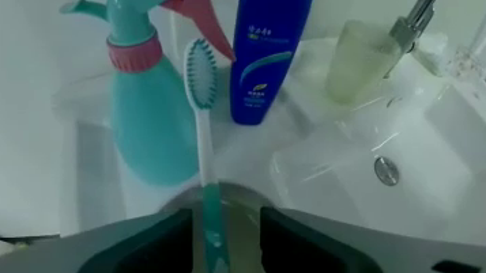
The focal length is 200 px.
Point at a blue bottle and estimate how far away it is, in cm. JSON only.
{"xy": [266, 42], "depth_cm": 15.8}
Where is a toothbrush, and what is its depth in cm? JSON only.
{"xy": [204, 158], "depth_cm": 10.5}
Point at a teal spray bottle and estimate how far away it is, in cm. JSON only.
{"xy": [146, 97], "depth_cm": 12.4}
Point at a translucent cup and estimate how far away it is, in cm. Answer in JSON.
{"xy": [361, 63], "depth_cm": 21.0}
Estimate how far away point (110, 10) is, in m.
0.086
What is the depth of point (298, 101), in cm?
26.6
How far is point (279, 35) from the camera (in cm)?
15.3
